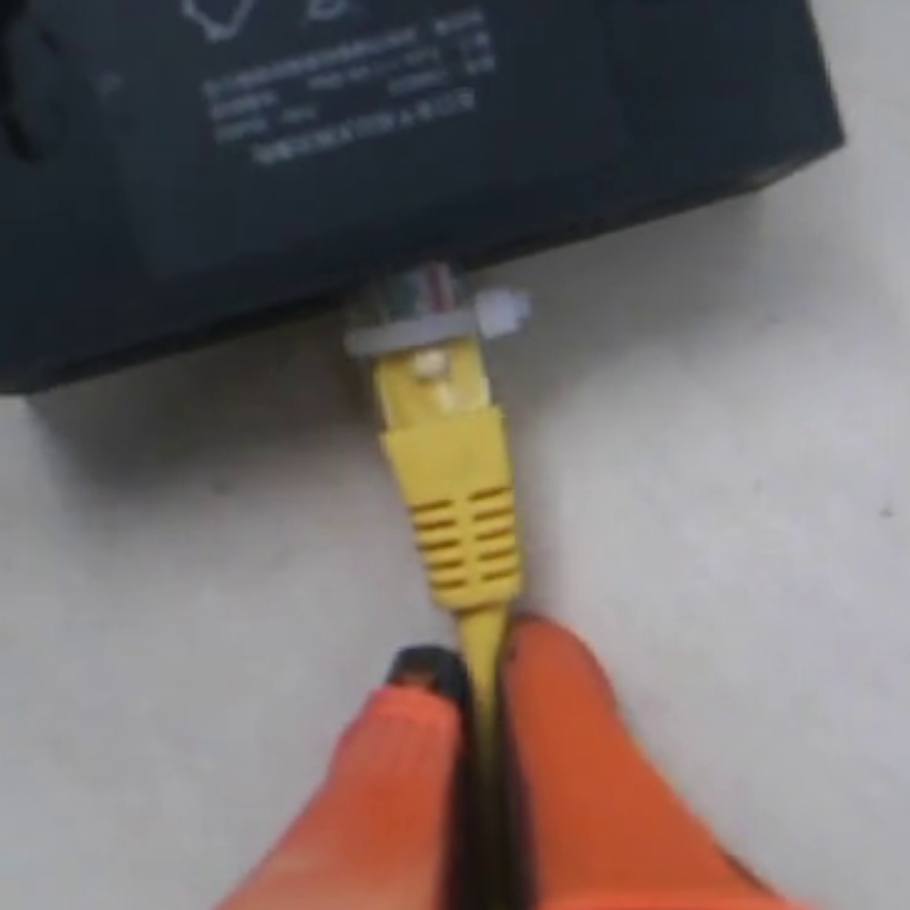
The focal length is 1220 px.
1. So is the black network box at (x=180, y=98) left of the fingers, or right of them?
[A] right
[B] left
B
